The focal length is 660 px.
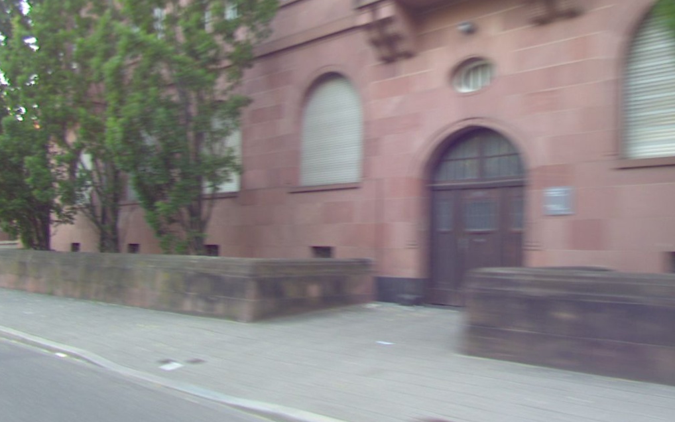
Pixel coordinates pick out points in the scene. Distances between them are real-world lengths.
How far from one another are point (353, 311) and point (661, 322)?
6717 millimetres

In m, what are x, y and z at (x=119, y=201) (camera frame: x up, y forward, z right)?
(0.24, 18.29, -5.64)

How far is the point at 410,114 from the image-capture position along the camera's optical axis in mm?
12685

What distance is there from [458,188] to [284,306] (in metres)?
3.75

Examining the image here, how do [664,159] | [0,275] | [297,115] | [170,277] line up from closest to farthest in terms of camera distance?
[664,159], [170,277], [297,115], [0,275]

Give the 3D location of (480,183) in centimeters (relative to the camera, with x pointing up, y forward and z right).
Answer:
(48, 1169, 257)

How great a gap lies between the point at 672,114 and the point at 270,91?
968 centimetres

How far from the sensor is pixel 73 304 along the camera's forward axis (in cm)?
1568

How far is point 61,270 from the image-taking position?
17374mm

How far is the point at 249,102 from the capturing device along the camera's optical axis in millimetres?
15940

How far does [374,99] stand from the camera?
13418mm

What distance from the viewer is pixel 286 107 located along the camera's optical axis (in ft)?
51.6

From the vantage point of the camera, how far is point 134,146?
1412 cm

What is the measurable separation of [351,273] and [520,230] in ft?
11.1

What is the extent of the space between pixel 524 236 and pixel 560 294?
13.9 ft

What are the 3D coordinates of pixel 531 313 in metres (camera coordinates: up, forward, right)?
(-1.09, 7.02, 2.12)

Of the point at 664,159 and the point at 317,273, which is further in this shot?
the point at 317,273

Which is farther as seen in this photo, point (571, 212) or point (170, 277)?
point (170, 277)

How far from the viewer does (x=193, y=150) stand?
15.1m

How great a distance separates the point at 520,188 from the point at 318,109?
571cm

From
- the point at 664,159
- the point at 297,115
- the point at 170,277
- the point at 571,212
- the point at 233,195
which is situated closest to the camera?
the point at 664,159

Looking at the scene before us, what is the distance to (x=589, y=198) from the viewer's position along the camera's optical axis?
9.67 m

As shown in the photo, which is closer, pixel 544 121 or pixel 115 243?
pixel 544 121
